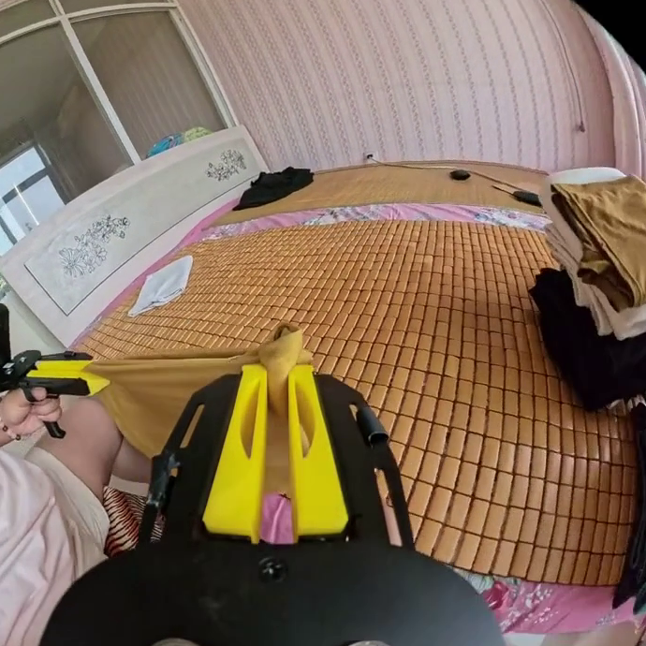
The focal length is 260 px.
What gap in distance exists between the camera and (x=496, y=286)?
0.48 meters

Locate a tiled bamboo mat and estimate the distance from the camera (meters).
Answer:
(422,309), 0.469 meters

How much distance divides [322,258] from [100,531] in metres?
0.74

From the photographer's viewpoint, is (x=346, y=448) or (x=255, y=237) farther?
(x=255, y=237)

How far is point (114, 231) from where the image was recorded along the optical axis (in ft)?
3.20

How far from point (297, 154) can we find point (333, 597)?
6.923ft

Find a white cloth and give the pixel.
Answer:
[166,281]

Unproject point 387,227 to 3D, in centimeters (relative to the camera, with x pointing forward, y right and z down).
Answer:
(75.8, 19.3, -28.1)

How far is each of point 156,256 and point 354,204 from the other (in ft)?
3.29

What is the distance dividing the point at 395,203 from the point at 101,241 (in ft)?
4.19

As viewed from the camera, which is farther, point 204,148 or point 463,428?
point 204,148

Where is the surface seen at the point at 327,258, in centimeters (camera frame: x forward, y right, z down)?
(69.4, 1.3, -17.0)

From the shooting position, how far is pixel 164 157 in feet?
3.77

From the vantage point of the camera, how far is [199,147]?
133.4 cm

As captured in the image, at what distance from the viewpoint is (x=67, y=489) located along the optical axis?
0.20 metres

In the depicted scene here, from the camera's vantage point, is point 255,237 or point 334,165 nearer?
point 255,237

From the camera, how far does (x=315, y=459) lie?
0.229ft

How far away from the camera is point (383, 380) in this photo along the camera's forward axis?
37.2 cm

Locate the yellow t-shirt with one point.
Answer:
[180,379]

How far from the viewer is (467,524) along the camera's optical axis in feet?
0.67
